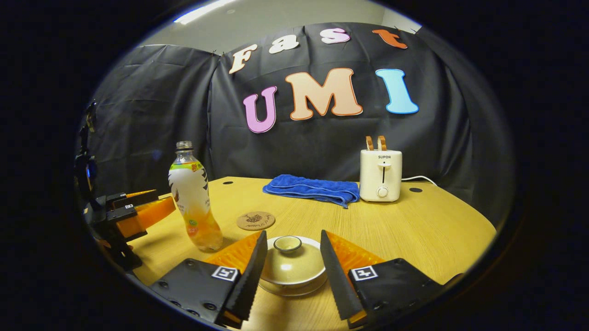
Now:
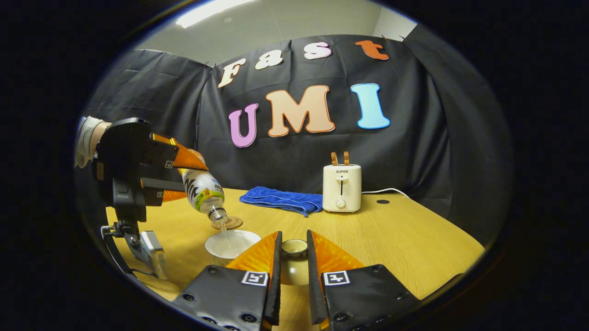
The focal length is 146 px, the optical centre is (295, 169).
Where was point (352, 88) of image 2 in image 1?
[377, 72]
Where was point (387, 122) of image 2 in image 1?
[416, 108]
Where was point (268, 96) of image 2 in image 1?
[287, 78]
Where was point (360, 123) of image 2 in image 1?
[388, 107]
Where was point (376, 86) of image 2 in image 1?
[401, 72]
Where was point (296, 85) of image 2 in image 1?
[317, 67]
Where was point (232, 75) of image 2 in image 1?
[243, 61]
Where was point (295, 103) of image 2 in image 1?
[319, 85]
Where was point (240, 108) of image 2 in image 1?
[256, 92]
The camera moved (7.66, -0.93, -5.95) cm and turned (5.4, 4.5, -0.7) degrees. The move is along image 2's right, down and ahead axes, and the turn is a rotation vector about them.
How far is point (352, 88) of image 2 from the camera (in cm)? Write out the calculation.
In image 1: (377, 72)
Lens distortion: too large to triangulate
Depth: about 66.6 cm
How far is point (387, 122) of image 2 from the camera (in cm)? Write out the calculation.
In image 1: (416, 108)
Lens distortion: too large to triangulate
Depth: about 59.2 cm
